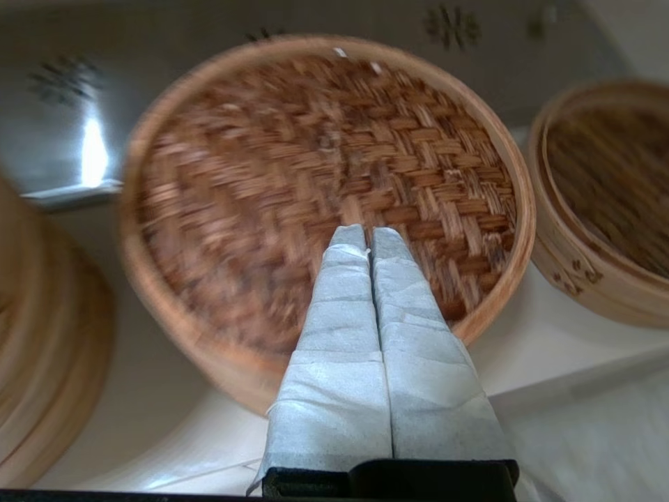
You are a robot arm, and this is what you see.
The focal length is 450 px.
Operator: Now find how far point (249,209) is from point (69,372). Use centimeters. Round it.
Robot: 20
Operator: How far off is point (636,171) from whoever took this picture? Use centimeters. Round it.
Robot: 48
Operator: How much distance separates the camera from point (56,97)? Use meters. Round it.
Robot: 0.55
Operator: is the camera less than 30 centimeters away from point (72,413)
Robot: No.
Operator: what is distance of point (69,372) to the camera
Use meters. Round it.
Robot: 0.34
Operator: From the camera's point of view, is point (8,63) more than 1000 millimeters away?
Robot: No.
